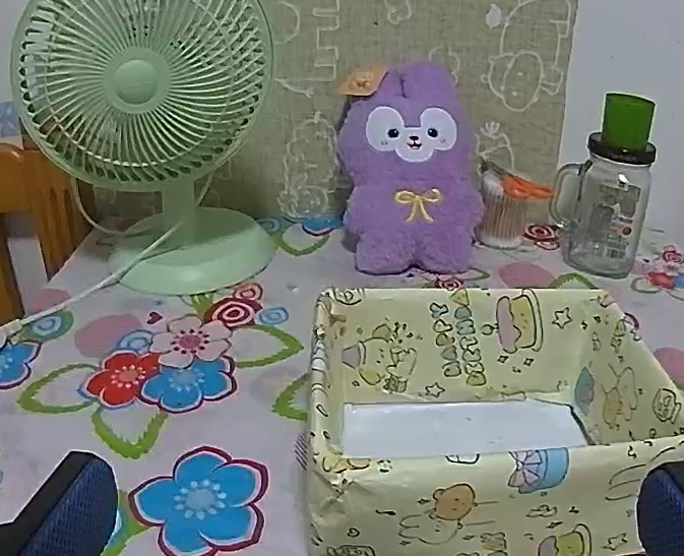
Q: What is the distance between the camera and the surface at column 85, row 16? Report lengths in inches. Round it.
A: roughly 16 in
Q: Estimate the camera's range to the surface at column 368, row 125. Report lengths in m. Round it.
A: roughly 0.61 m
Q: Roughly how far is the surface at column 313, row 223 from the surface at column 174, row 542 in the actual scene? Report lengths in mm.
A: roughly 447 mm
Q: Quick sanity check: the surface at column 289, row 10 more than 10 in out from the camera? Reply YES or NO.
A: YES
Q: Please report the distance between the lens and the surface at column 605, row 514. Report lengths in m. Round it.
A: roughly 0.28 m
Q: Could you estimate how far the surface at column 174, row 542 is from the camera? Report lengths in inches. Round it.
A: roughly 13 in
